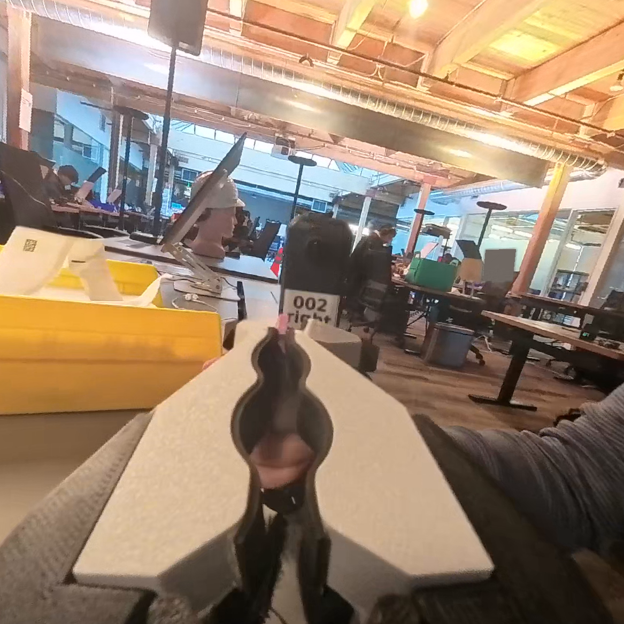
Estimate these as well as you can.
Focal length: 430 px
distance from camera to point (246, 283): 59.8 inches.
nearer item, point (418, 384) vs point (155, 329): Point (155, 329).
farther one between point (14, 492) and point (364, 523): Point (14, 492).
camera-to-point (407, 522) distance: 2.7 inches.
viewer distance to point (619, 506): 13.9 inches.
